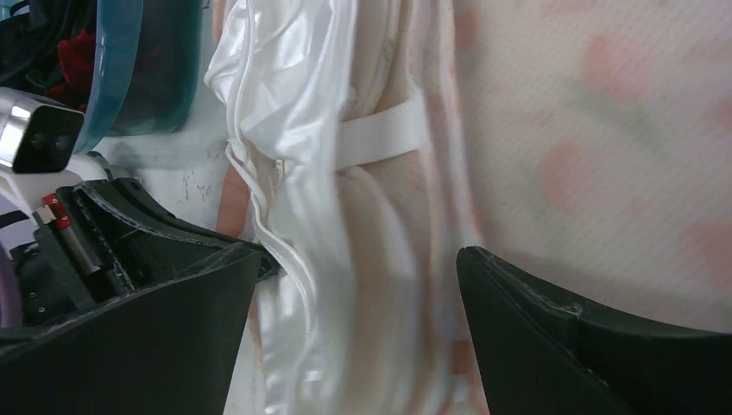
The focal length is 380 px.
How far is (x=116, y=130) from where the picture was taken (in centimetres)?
31.7

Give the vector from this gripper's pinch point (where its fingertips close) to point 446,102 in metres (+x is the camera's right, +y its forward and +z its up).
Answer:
(0.044, 0.035, 0.069)

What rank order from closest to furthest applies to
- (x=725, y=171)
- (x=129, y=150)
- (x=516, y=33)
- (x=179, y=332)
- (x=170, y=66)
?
(x=179, y=332) → (x=725, y=171) → (x=516, y=33) → (x=170, y=66) → (x=129, y=150)

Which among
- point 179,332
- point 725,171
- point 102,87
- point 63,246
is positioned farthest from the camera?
point 102,87

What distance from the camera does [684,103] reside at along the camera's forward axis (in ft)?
0.424

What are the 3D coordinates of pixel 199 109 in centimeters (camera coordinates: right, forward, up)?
(-14.6, 33.3, 8.7)

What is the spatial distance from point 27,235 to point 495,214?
0.260 meters

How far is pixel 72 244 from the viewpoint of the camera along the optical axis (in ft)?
0.671

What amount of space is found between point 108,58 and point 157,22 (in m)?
0.066

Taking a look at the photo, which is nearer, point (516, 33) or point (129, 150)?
point (516, 33)

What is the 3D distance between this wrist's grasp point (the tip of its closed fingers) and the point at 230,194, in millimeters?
166

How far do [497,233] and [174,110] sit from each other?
30.8 cm

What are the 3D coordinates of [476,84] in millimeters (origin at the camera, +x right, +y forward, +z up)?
(53, 176, 58)

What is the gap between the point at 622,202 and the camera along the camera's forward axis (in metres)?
0.141

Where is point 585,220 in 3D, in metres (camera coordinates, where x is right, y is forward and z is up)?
(0.089, 0.149, -0.005)

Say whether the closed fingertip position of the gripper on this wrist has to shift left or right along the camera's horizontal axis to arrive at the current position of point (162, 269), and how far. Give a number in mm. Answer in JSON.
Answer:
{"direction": "left", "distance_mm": 115}

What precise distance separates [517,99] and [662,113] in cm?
5.2

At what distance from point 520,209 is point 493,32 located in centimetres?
8.2

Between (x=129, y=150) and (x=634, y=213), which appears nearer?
(x=634, y=213)

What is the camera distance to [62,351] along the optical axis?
0.054 meters

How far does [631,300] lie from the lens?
0.140m

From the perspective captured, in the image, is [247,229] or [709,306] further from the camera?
[247,229]

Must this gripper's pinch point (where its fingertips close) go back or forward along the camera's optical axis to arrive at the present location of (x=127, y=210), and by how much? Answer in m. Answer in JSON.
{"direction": "forward", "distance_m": 0.070}

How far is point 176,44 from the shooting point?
1.052ft

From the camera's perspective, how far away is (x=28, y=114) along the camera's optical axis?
0.202m

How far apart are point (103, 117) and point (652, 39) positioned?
321mm

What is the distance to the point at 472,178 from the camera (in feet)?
0.581
